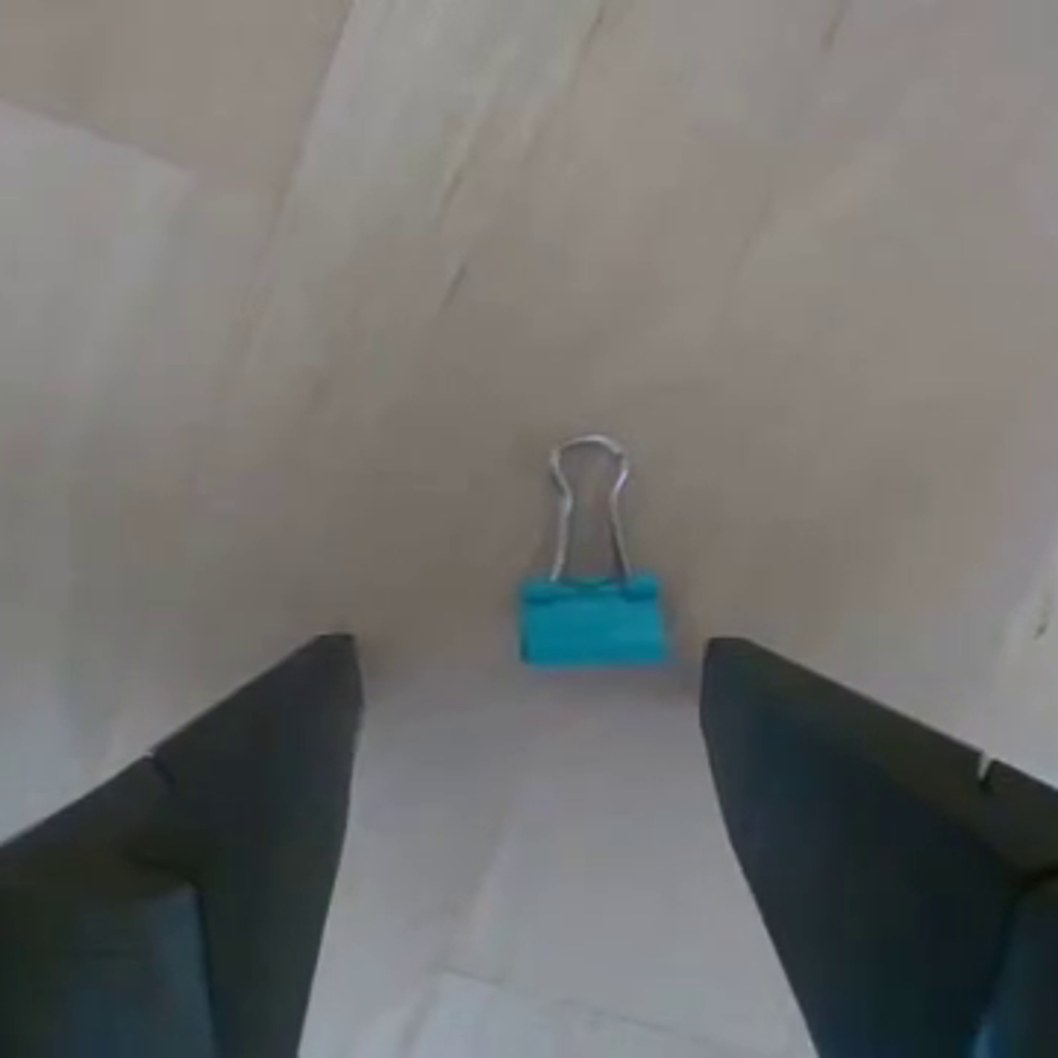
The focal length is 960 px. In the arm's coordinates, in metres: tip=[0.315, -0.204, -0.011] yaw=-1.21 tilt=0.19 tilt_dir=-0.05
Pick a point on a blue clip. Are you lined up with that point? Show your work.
Blue clip: at (592, 612)
Where the gripper would land: (509, 682)
Error right in the image ≈ 0.009 m
Error up in the image ≈ 0.009 m
Image right, in the arm's axes = (cos(yaw), sin(yaw)) = (cos(-1.21), sin(-1.21)) = (0.353, -0.936)
Image up, in the arm's axes = (-sin(yaw), cos(yaw)) = (0.936, 0.353)
Move = error right × image right + error up × image up = 0.009 × (0.353, -0.936) + 0.009 × (0.936, 0.353) = (0.012, -0.005) m
Goal = tip + move = (0.315, -0.204) + (0.012, -0.005) = (0.327, -0.209) m
Length of the move = √(0.012² + (-0.005)²) = 0.013 m
Lined up (within 0.02 m)? 0.013 < 0.02, so yes
